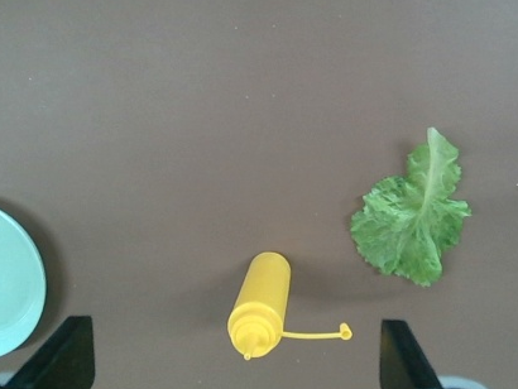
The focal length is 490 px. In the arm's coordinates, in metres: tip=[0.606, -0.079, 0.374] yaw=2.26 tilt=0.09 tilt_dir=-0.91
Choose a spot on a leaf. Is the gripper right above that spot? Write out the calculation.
Leaf: pixel (409, 222)
Going straight down, the gripper lands at: (290, 168)
Error right in the image: about 0.128 m
Error up in the image: about -0.056 m
Image right, in the arm's axes = (cos(yaw), sin(yaw)) = (cos(2.26), sin(2.26)) = (-0.636, 0.772)
Image up, in the arm's axes = (-sin(yaw), cos(yaw)) = (-0.772, -0.636)
Move = error right * image right + error up * image up = 0.128 * (-0.636, 0.772) + (-0.056) * (-0.772, -0.636) = (-0.038, 0.134) m
New position = tip + move = (0.606, -0.079) + (-0.038, 0.134) = (0.568, 0.055) m
Distance to move = sqrt((-0.038)^2 + 0.134^2) = 0.139 m
Lined up (within 0.02 m)? 0.139 >= 0.02, so no
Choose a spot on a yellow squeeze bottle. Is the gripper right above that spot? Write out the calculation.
Yellow squeeze bottle: pixel (258, 315)
Going straight down, the gripper lands at: (290, 168)
Error right in the image: about -0.022 m
Error up in the image: about -0.104 m
Image right, in the arm's axes = (cos(yaw), sin(yaw)) = (cos(2.26), sin(2.26)) = (-0.636, 0.772)
Image up, in the arm's axes = (-sin(yaw), cos(yaw)) = (-0.772, -0.636)
Move = error right * image right + error up * image up = -0.022 * (-0.636, 0.772) + (-0.104) * (-0.772, -0.636) = (0.094, 0.049) m
New position = tip + move = (0.606, -0.079) + (0.094, 0.049) = (0.700, -0.030) m
Distance to move = sqrt(0.094^2 + 0.049^2) = 0.106 m
Lined up (within 0.02 m)? 0.106 >= 0.02, so no
